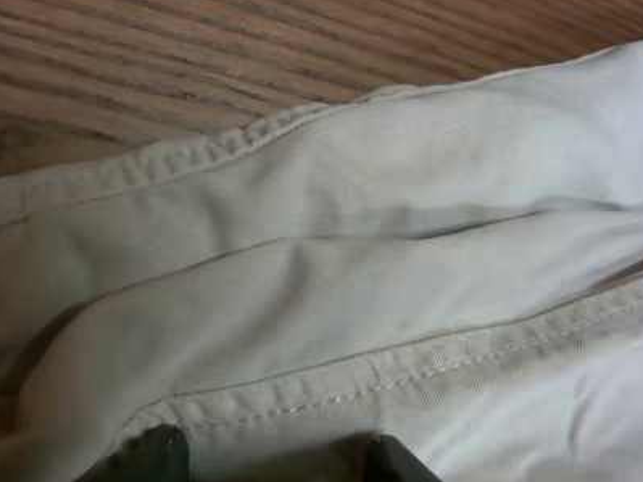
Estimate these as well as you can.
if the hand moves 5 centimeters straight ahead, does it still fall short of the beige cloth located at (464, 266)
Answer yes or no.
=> No
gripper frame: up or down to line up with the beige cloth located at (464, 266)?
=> up
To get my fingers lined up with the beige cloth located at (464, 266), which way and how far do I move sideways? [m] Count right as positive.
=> +0.043
